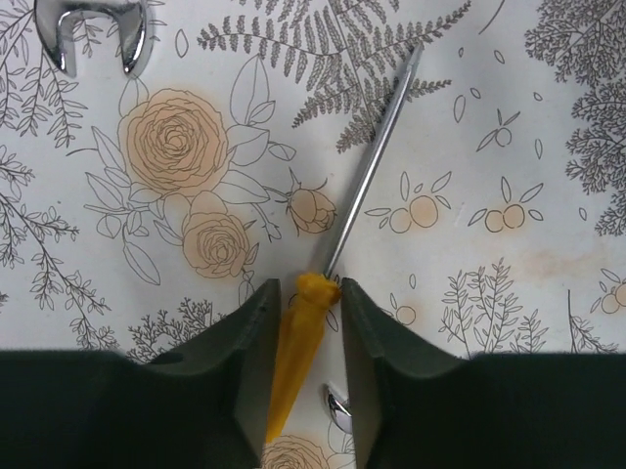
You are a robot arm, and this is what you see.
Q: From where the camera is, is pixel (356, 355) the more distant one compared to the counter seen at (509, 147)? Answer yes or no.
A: No.
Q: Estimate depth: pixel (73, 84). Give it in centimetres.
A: Looks like 13.9 cm.
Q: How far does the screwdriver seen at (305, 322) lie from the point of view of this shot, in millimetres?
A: The screwdriver seen at (305, 322) sits about 147 mm away.
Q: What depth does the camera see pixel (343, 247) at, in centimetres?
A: Roughly 15.2 cm from the viewpoint.
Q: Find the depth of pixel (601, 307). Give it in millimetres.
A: 160 mm from the camera.
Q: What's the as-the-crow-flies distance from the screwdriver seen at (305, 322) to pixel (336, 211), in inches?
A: They're about 1.8 in apart.
